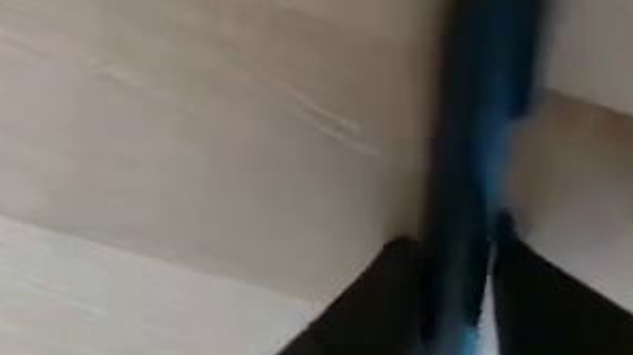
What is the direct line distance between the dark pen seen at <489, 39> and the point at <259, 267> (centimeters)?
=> ~5.6 cm
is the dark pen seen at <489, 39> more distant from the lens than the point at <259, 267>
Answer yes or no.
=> No.
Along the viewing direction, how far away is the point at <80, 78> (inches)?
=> It's about 3.9 in away.
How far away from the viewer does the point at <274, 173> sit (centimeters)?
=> Around 10.2 cm.
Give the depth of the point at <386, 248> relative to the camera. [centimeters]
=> It's about 10.2 cm away.
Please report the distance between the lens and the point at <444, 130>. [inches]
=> 3.6 in.
